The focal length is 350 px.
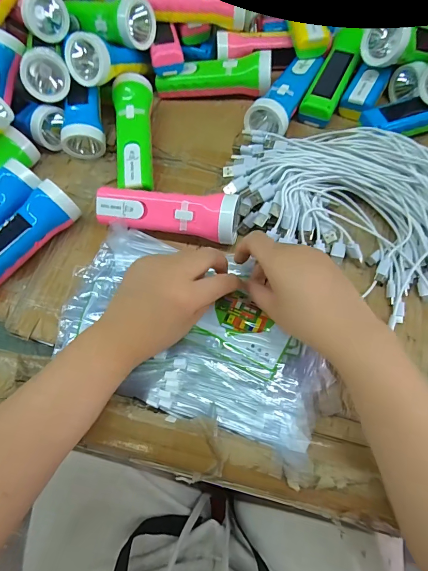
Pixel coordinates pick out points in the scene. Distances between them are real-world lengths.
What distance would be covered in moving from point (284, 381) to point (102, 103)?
0.42 m

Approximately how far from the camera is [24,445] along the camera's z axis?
0.823 ft

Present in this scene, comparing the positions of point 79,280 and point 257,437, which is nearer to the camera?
point 257,437

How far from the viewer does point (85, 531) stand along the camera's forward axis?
354 millimetres

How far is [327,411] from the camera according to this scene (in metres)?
0.31

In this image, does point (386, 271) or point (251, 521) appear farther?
point (251, 521)

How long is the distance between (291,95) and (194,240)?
224mm

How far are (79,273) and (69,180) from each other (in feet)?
0.48

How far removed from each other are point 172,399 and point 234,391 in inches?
2.18

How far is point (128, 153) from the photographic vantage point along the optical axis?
41.3 cm

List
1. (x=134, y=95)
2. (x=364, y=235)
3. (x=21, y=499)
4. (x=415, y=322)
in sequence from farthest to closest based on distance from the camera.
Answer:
(x=134, y=95) → (x=364, y=235) → (x=415, y=322) → (x=21, y=499)

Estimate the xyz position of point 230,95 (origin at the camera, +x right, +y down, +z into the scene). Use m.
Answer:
(0.024, -0.270, 0.491)

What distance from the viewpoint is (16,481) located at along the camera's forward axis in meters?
0.25

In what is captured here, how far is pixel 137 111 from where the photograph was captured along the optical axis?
0.43 m

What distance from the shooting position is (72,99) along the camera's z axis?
437 mm

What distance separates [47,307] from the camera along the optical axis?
1.217ft

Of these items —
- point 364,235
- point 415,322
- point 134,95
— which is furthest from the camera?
point 134,95

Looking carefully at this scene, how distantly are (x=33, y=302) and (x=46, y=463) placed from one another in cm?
17.6

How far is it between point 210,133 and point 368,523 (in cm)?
46.1

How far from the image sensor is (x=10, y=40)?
17.09 inches

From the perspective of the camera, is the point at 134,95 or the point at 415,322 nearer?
the point at 415,322

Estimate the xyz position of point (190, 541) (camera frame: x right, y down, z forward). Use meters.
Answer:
(-0.026, 0.278, 0.376)

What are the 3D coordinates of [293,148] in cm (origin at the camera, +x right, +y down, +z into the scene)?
(9.3, -16.0, 40.3)
